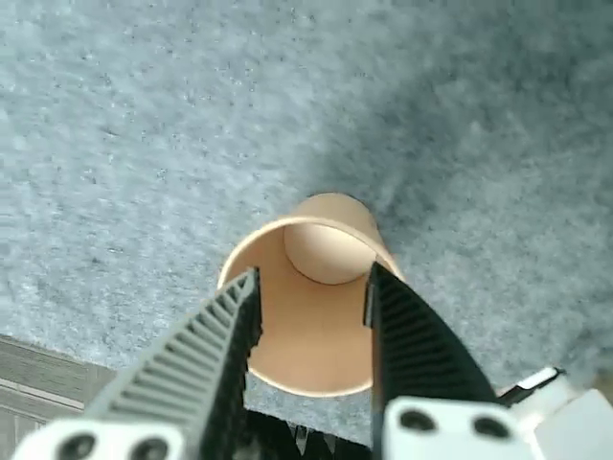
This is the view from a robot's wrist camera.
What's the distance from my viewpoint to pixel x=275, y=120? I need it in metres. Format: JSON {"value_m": 0.226}
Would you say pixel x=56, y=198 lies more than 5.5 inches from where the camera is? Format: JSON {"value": true}
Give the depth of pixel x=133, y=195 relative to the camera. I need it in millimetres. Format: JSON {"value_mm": 249}
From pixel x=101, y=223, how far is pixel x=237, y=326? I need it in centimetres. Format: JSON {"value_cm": 18.5}
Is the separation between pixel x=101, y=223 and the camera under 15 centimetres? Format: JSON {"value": false}
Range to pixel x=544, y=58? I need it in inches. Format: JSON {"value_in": 7.9}
